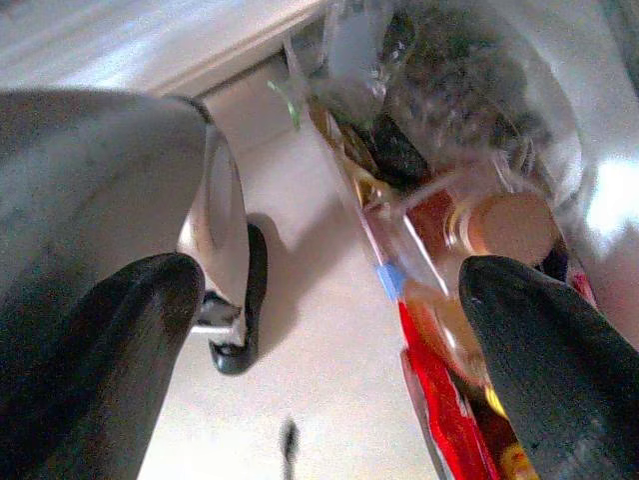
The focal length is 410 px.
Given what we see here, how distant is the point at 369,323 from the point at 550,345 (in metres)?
0.52

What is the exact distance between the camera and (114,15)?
436 millimetres

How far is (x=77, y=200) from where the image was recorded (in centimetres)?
9.7

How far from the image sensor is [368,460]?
55.9 cm

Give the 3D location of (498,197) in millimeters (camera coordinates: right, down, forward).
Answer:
(75, -16, 168)

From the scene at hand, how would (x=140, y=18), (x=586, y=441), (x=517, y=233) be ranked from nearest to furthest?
(x=586, y=441), (x=517, y=233), (x=140, y=18)

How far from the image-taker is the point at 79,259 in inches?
3.68

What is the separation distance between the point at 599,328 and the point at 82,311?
8.7 cm

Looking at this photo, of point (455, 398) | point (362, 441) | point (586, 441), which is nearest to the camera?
point (586, 441)

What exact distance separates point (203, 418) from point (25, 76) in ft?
1.58

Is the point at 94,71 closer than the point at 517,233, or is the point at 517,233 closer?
the point at 517,233

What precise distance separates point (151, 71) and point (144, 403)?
18.22 inches

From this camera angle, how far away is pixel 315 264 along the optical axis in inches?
23.21

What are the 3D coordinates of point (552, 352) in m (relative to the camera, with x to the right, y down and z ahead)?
(0.039, 0.020, 0.068)

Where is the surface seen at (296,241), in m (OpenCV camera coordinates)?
(-0.033, 0.010, 0.594)

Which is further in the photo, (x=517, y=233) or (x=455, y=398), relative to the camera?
(x=455, y=398)

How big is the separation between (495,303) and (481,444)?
0.27m

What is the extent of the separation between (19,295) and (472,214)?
0.16 metres

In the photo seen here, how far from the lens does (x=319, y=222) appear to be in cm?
59.4

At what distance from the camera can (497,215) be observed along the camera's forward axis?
16.9 cm

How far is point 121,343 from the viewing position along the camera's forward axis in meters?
0.07

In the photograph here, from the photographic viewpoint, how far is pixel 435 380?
0.32 m

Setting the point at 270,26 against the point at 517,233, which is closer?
the point at 517,233
